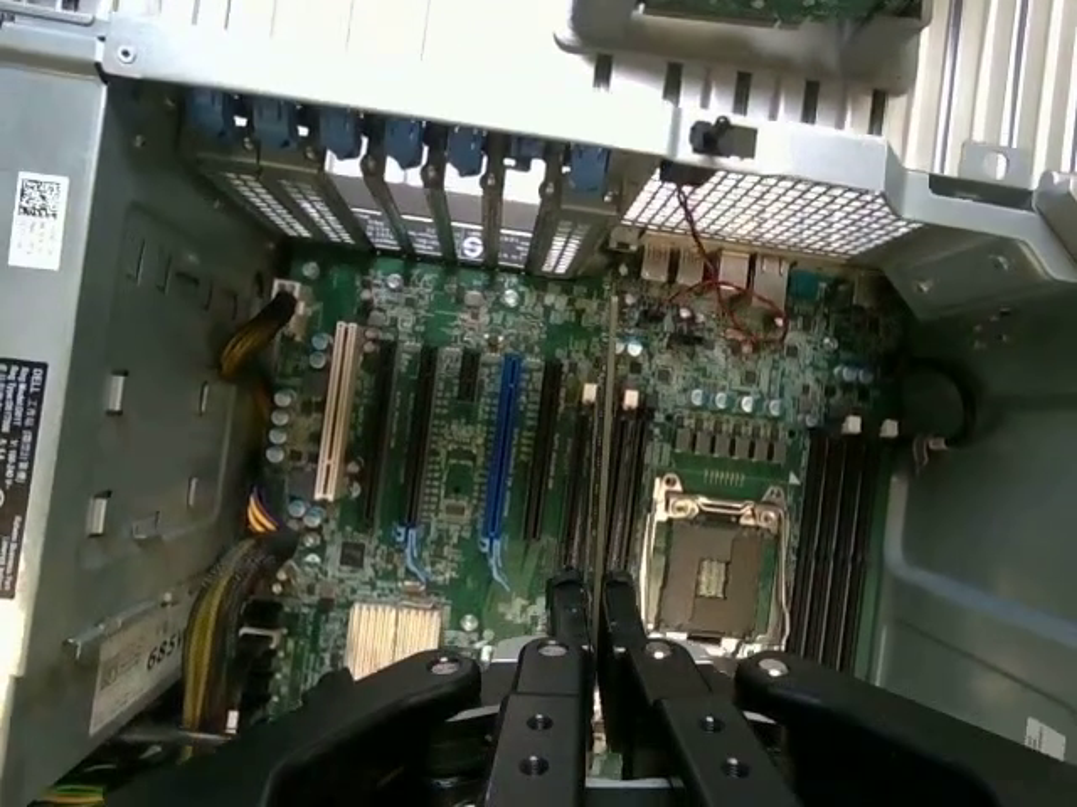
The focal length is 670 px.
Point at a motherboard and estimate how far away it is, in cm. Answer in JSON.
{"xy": [480, 432], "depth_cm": 33.3}
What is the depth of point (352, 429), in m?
0.327
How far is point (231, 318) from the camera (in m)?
0.287
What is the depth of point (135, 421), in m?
0.217
